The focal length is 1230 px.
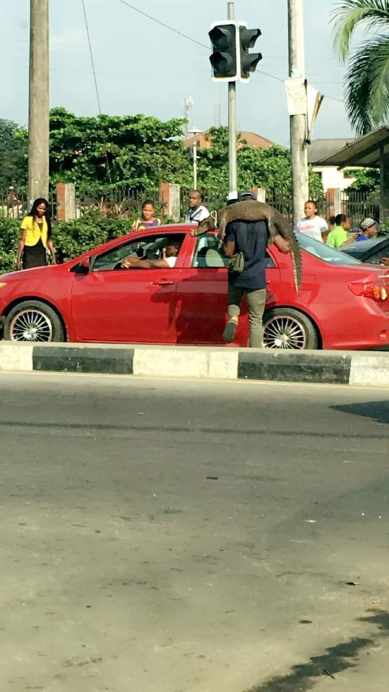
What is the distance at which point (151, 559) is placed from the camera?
5039 mm

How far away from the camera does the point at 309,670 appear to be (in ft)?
12.5

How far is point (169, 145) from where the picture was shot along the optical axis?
203 ft

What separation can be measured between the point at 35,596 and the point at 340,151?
2988 cm

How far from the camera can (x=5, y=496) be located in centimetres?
611

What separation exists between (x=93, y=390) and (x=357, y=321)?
266cm

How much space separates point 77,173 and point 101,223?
38939 millimetres

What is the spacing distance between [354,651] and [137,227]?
11.5 m

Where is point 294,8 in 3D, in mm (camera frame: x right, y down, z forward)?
(1281, -4330, 15828)

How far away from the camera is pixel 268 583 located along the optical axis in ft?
15.6

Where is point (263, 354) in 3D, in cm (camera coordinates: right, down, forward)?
(58, 7, 1042)

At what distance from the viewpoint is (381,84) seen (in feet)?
84.1

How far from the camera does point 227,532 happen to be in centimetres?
549

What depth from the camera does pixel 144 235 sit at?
1184 cm

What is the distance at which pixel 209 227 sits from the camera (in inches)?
444

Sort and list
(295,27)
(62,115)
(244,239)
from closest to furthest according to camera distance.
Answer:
(244,239) < (295,27) < (62,115)

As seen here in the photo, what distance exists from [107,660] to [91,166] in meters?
57.1

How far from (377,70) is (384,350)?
14.7 m

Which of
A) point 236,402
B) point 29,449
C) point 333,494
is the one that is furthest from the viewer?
point 236,402

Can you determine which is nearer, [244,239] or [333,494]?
[333,494]

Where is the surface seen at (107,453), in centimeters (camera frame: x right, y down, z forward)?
(-52, 63, 728)

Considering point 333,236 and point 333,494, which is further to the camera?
point 333,236

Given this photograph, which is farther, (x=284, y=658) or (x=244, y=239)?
(x=244, y=239)
